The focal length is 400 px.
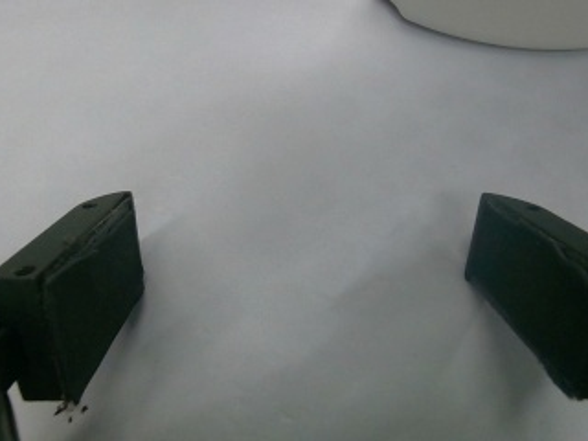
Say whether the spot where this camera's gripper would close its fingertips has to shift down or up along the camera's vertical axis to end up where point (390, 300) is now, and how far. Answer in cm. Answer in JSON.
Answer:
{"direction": "down", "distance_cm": 1.8}

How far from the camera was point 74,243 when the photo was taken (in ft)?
0.223

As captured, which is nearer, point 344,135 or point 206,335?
point 206,335

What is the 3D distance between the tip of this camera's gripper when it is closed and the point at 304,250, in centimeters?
0.9

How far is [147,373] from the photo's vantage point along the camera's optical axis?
91 millimetres

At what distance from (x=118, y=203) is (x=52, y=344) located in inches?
1.27

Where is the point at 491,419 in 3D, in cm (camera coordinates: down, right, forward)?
(4.5, 4.5, 9.2)

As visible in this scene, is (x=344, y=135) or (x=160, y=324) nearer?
(x=160, y=324)

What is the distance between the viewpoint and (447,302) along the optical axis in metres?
0.102

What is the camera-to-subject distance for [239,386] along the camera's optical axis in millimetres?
91

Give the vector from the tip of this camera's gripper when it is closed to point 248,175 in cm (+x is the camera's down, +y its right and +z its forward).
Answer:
(-1.5, -1.9, 0.2)

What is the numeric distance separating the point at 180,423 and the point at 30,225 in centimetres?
6.4

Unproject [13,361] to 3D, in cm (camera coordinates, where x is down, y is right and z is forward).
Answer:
(2.2, -4.4, 6.0)

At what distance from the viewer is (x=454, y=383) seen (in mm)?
94

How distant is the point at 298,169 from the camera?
0.116m

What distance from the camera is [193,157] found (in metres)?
0.115

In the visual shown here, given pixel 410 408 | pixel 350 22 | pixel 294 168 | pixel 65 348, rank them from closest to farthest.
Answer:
1. pixel 65 348
2. pixel 410 408
3. pixel 294 168
4. pixel 350 22

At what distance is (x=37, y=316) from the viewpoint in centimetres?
5.9

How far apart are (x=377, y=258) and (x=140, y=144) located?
75mm

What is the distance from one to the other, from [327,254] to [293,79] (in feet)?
0.197

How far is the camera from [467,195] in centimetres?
11.5

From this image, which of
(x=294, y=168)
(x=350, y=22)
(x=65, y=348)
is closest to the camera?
(x=65, y=348)

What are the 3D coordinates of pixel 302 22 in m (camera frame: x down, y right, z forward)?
(-0.070, 0.003, 0.140)

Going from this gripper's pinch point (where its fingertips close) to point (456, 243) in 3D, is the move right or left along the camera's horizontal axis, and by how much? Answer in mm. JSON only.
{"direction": "right", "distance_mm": 38}

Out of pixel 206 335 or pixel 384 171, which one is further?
pixel 384 171

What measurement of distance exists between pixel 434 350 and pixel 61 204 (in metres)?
0.100

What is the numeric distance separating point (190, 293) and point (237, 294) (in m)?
0.012
